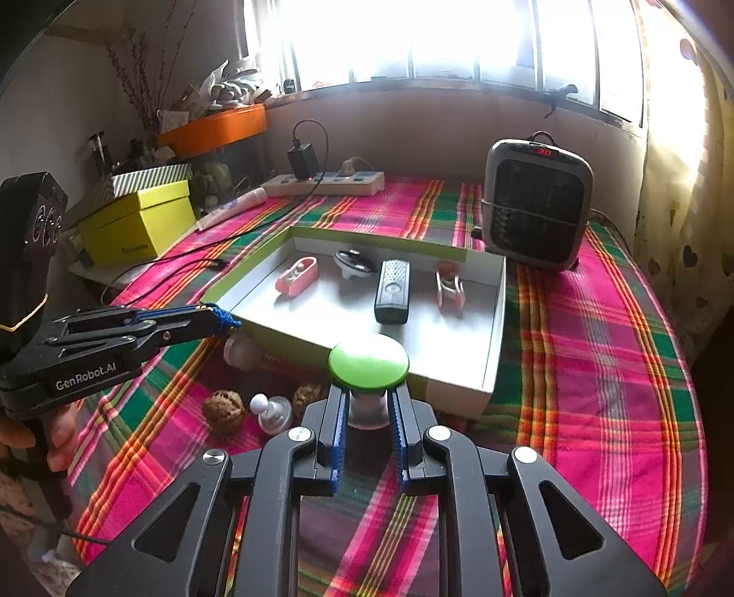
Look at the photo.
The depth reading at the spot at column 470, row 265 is 25.1 centimeters.
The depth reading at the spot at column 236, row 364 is 19.4 centimeters.
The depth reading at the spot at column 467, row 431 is 15.6 centimeters.
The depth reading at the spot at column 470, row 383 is 18.1 centimeters.
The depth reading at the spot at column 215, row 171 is 52.3 centimeters.
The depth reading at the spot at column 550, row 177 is 20.3 centimeters.
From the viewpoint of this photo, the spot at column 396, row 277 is 23.9 centimeters away.
